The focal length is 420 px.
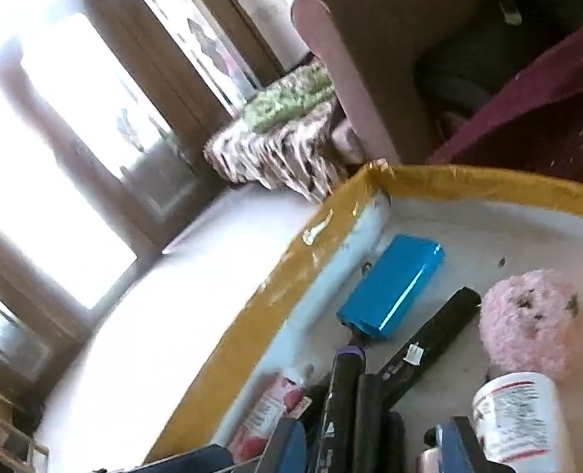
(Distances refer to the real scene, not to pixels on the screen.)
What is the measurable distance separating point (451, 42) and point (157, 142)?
6.387 ft

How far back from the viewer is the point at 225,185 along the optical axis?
111.08 inches

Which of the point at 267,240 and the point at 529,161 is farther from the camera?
the point at 267,240

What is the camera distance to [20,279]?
7.323ft

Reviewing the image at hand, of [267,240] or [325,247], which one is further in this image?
[267,240]

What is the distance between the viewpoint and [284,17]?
8.518ft

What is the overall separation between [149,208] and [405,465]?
8.762ft

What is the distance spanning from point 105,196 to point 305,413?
2608 mm

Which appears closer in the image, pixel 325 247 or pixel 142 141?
pixel 325 247

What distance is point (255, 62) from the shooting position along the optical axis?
2.85 metres

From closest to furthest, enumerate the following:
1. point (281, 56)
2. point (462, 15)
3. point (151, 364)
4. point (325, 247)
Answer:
1. point (325, 247)
2. point (462, 15)
3. point (151, 364)
4. point (281, 56)

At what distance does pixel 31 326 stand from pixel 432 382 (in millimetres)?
2777

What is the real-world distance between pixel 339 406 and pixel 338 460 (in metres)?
0.03

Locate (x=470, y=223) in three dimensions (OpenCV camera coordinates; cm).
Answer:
(10.4, -1.0, 23.4)

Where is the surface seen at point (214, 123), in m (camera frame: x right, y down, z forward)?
(-0.535, -0.773, 2.777)

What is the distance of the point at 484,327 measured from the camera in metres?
0.16

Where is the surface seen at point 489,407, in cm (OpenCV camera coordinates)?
(6.8, 5.9, 12.7)

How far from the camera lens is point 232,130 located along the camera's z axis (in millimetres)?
2276

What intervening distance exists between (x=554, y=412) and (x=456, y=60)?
1.26 m

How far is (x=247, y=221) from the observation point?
2.21 metres

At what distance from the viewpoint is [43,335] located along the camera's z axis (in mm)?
2337

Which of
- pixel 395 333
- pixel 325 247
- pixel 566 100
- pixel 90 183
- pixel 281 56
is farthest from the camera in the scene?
pixel 281 56

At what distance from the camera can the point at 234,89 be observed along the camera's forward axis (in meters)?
2.83
